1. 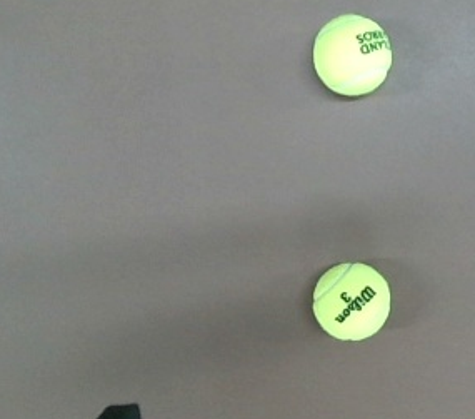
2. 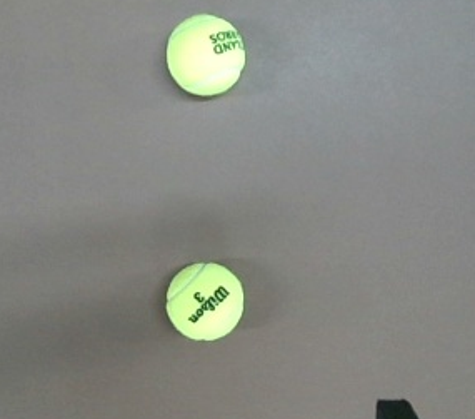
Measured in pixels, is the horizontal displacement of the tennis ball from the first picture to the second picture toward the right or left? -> left
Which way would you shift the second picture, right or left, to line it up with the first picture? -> right
